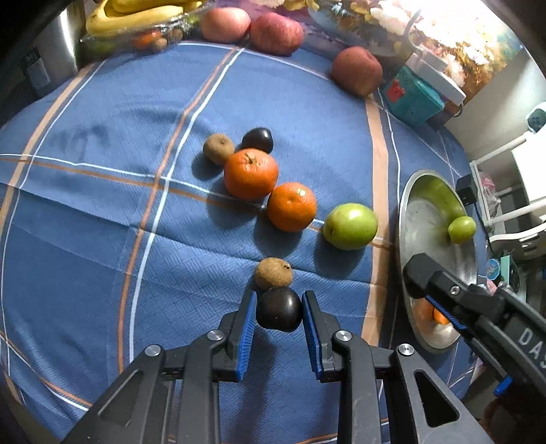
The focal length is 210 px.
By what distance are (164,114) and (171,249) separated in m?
0.131

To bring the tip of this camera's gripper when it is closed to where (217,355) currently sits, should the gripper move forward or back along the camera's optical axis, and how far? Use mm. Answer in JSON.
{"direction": "back", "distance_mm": 60}

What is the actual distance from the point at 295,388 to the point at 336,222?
0.143 meters

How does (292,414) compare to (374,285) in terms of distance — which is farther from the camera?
(374,285)

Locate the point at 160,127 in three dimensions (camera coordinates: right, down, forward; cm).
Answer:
(-10.7, -10.5, 15.2)

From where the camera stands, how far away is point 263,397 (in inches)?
5.36

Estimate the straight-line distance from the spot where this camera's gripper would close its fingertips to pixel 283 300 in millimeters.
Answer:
16

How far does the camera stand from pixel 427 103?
0.718ft

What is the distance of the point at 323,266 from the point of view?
6.84 inches

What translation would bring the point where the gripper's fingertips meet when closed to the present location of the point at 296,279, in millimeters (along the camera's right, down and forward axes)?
(16, -3, 35)

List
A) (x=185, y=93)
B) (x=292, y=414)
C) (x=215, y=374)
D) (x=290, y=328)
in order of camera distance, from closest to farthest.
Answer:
(x=215, y=374)
(x=290, y=328)
(x=292, y=414)
(x=185, y=93)

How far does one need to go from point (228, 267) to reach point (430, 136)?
0.459m

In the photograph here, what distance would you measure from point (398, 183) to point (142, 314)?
0.981 feet

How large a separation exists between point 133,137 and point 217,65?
141 mm

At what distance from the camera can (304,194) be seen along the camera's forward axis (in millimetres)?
148

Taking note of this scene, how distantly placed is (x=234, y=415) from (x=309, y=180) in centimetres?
21.7

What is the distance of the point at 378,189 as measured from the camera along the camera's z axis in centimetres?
21.0

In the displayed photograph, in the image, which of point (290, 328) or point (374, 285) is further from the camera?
point (374, 285)

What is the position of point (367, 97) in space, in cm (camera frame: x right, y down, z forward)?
(14.4, -22.7, 25.2)

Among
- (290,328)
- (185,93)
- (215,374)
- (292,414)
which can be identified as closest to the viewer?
(215,374)

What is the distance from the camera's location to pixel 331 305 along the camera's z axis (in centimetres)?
16.9

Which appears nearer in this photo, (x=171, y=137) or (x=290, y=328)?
(x=290, y=328)

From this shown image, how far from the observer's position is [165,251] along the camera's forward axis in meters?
0.138

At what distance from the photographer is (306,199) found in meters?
0.148

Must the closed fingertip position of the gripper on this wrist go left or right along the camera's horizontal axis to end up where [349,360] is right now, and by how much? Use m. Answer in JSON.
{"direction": "right", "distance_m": 0.026}

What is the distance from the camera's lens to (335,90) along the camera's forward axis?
0.230 m

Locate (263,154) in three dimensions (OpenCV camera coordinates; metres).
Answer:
(-0.009, -0.064, 0.146)
